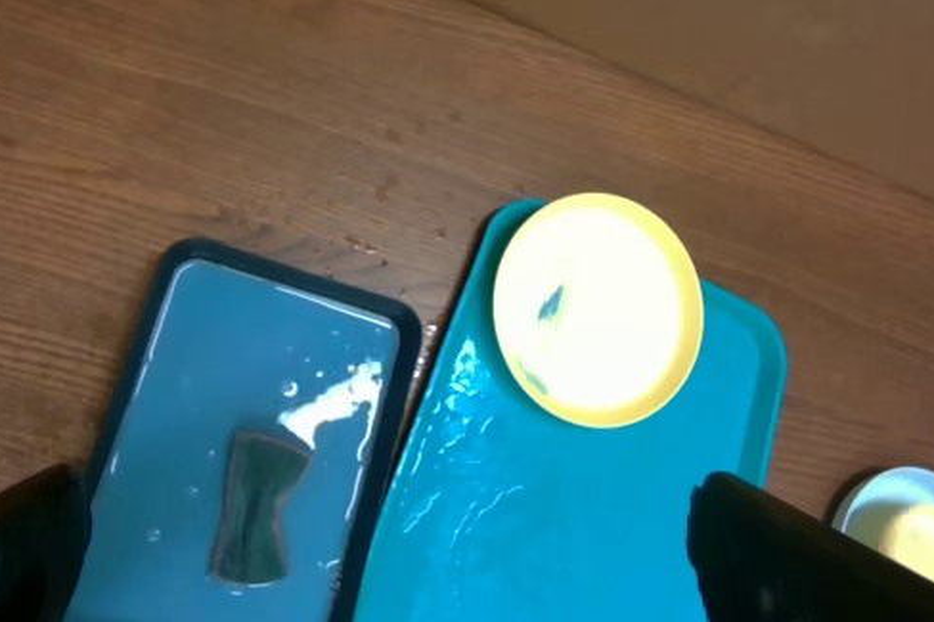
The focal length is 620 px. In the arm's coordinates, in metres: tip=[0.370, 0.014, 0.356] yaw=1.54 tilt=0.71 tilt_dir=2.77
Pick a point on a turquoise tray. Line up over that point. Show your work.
Turquoise tray: at (531, 529)
Where the gripper would land: (246, 430)
Offset right in the image ≈ 0.217 m
Offset up in the image ≈ -0.075 m
Image right, in the arm's axes = (cos(yaw), sin(yaw)) = (cos(1.54), sin(1.54)) = (0.031, 1.000)
Image up, in the arm's axes = (-sin(yaw), cos(yaw)) = (-1.000, 0.031)
Move = offset right · image right + offset up · image up = 0.217 · (0.031, 1.000) + (-0.075) · (-1.000, 0.031) = (0.082, 0.215) m
Target = tip + move = (0.370, 0.014) + (0.082, 0.215) = (0.452, 0.229) m
Distance to move = √(0.082² + 0.215²) = 0.230 m
Lined up before moving (within 0.02 m)? 0.230 ≥ 0.02, so no
